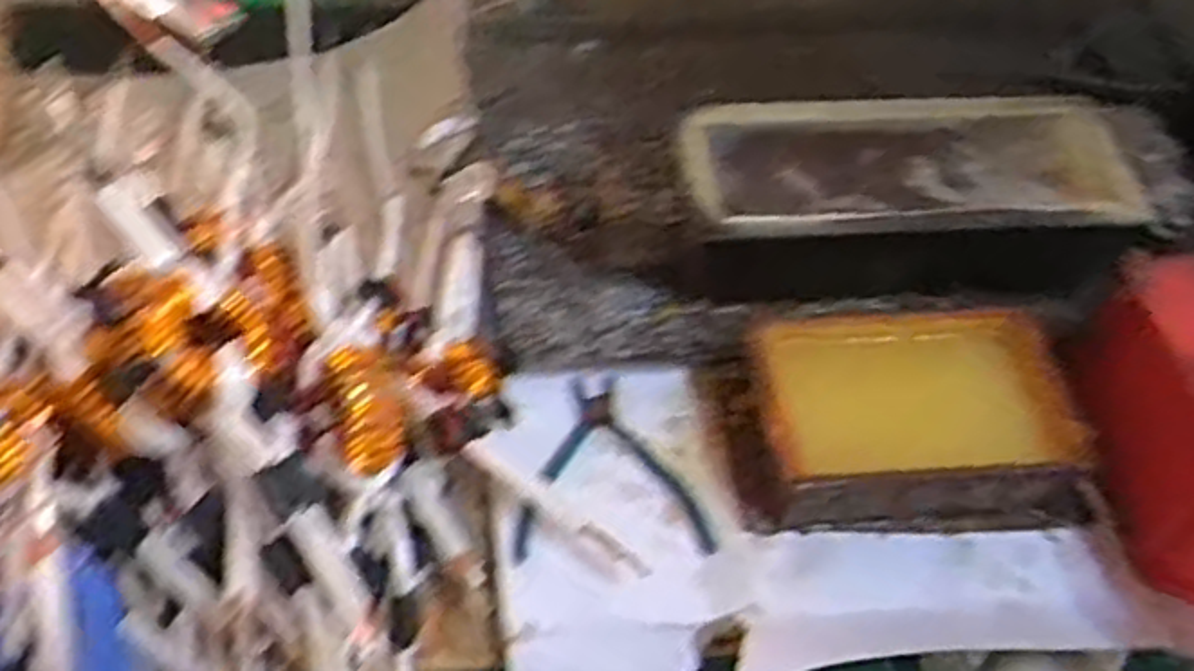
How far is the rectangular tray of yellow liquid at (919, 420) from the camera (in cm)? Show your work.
Edge pixels: (710, 433), (1083, 420)
Real size ≈ 25.0 cm
Apparent size = √((1083 - 710)² + (433 - 420)²) = 373 px
Focal length ≈ 1080 px
Distance = focal length × real size / apparent size = 1080 × 25.0 / 373 = 72.4 cm
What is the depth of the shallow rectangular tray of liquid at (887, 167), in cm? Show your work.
Edge pixels: (681, 173), (1125, 155)
Real size ≈ 33.7 cm
Apparent size = √((1125 - 681)² + (173 - 155)²) = 444 px
Distance = focal length × real size / apparent size = 1080 × 33.7 / 444 = 82.0 cm
